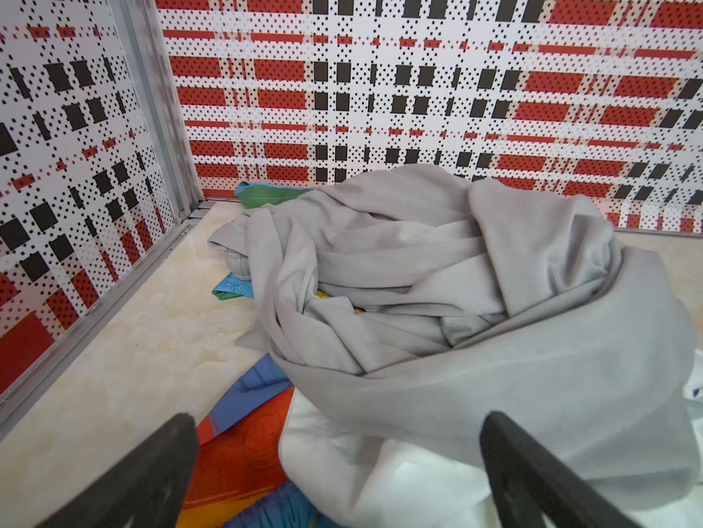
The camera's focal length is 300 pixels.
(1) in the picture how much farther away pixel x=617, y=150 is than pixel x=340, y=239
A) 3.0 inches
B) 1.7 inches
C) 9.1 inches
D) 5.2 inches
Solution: C
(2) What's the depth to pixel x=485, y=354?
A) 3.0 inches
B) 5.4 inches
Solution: B
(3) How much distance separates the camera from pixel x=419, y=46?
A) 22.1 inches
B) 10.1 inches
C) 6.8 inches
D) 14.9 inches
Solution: D
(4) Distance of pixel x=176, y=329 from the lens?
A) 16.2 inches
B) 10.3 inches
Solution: B
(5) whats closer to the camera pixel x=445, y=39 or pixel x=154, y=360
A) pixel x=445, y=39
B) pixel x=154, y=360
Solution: B
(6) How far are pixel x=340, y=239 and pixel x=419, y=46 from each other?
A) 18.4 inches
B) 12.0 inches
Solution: B
